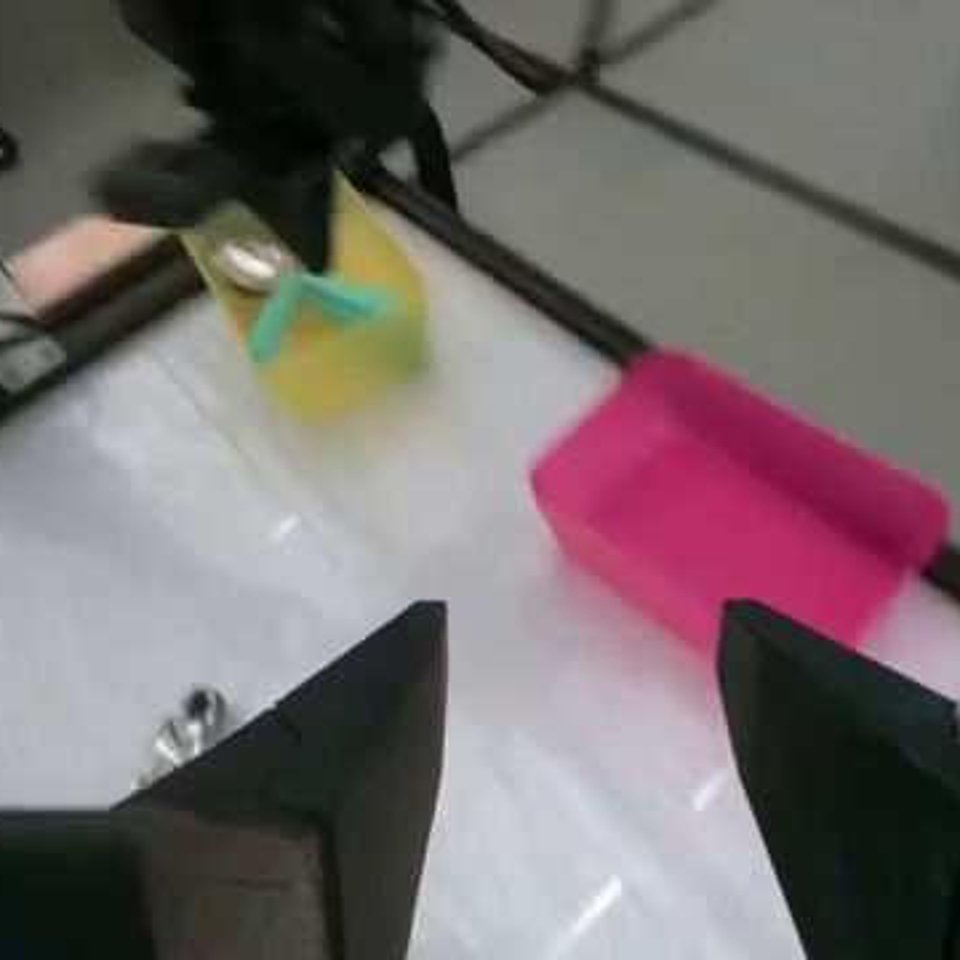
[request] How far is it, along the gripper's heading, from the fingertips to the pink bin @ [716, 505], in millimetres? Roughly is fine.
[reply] The pink bin @ [716, 505] is 379 millimetres ahead.
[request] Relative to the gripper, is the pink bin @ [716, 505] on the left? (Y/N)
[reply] N.
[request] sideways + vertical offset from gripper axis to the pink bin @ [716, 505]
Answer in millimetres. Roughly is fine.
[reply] Move the gripper 119 millimetres right and 135 millimetres down.
